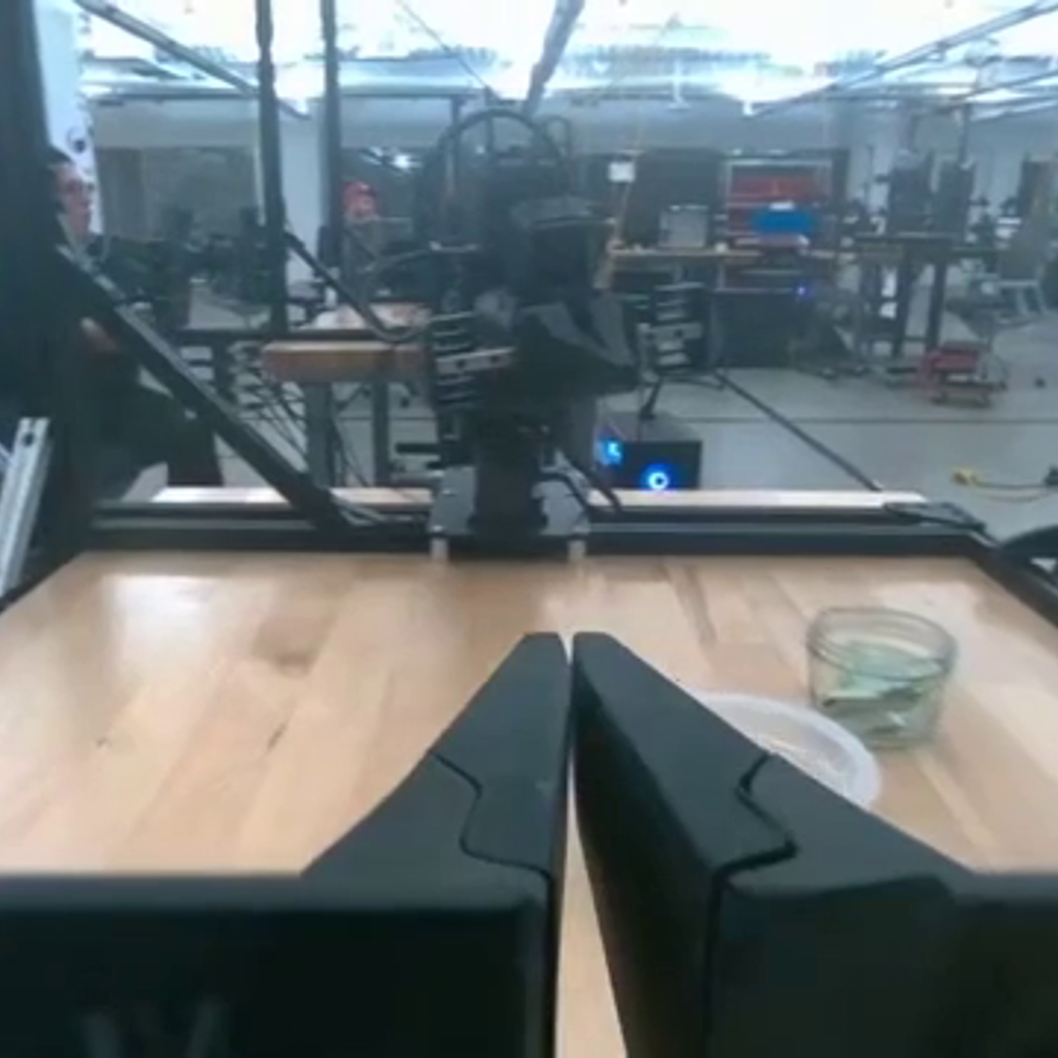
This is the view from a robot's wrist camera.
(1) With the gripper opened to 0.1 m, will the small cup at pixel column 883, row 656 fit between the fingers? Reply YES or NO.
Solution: YES
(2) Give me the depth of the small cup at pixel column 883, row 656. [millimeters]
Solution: 480 mm
